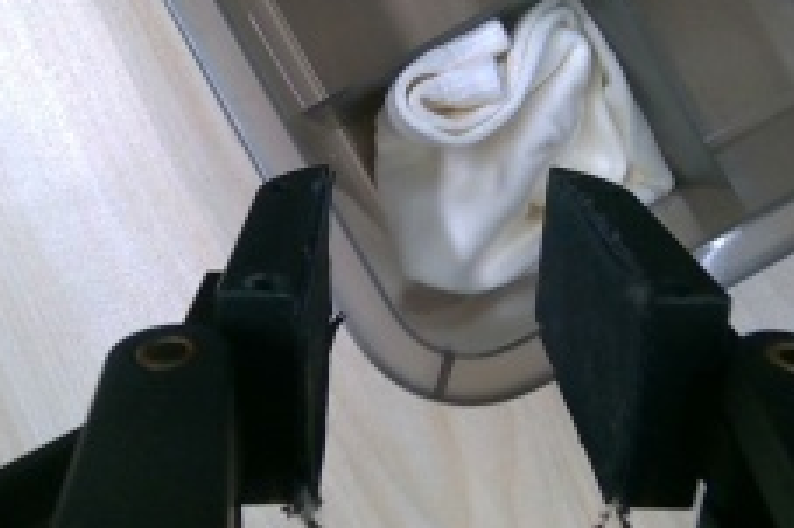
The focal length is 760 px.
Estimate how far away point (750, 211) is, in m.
0.142
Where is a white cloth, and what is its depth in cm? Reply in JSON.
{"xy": [508, 106], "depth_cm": 16.8}
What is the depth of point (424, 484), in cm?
21.5
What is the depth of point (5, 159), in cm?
22.2
